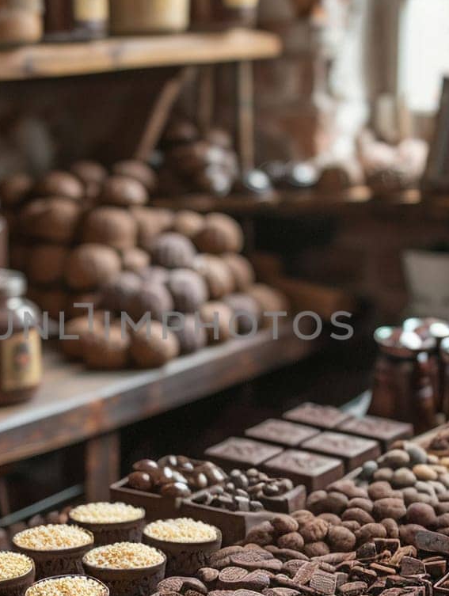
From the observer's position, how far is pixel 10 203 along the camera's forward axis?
11.8 ft

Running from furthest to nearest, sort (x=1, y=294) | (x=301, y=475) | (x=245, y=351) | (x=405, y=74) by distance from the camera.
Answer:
(x=405, y=74) > (x=245, y=351) > (x=1, y=294) > (x=301, y=475)

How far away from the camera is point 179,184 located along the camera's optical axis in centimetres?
378

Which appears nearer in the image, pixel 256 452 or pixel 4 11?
pixel 256 452

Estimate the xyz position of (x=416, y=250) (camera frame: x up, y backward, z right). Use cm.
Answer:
(13, -373, 53)

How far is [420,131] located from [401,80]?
6.6 inches

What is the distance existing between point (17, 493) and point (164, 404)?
445 millimetres

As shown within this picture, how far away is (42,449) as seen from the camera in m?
2.89

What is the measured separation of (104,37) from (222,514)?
1.55 metres

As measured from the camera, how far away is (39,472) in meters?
3.37

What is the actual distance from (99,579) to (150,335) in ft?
4.31

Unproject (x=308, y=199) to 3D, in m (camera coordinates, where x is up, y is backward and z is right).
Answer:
(0.27, -3.68, 0.23)

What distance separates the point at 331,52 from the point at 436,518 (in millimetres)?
2088

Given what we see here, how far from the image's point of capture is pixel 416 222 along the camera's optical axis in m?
3.72

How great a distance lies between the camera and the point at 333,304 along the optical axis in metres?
3.73

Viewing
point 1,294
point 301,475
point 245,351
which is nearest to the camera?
point 301,475

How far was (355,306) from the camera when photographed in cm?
379

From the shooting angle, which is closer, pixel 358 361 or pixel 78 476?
pixel 78 476

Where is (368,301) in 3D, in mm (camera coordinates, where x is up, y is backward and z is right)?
(-9, -3840, 410)

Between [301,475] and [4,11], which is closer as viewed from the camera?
[301,475]

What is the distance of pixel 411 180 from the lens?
145 inches

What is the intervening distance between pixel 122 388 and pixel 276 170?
1.00 meters

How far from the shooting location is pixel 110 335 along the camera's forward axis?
3186 mm
